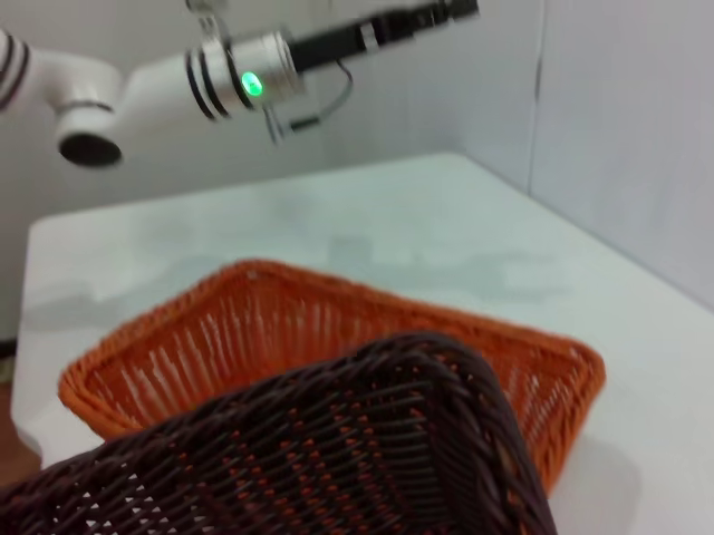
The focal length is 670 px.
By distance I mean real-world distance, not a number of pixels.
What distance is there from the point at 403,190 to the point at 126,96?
43.5 cm

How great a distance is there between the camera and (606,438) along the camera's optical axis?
482mm

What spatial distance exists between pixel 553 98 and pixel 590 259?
187mm

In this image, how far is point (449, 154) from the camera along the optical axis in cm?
100.4

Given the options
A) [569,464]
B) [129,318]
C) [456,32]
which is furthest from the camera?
[456,32]

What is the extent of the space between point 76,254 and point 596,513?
59.6 cm

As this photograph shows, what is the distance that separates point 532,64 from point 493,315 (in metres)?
0.324

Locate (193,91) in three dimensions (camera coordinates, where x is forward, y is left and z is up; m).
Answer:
(0.509, 0.128, 0.133)

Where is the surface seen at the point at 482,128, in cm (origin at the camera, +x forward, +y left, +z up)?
(91.1, -15.9, 18.9)

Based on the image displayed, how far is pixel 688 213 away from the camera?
619mm

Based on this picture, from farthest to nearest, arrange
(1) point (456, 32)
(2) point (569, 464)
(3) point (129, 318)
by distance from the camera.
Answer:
1. (1) point (456, 32)
2. (3) point (129, 318)
3. (2) point (569, 464)

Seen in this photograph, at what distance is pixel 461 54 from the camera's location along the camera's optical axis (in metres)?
0.906

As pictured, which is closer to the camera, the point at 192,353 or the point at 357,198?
the point at 192,353

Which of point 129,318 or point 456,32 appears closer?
point 129,318

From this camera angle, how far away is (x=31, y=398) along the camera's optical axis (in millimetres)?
538

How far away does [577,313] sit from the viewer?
0.621 meters

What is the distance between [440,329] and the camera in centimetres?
46.1

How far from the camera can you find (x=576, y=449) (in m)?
0.472

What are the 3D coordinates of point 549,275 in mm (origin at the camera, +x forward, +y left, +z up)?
(682, -186, -7)

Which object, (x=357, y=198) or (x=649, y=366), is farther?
(x=357, y=198)

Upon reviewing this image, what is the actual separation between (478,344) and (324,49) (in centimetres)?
24.0

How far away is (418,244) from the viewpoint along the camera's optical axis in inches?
29.61

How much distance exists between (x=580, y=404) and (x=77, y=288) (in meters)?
0.526
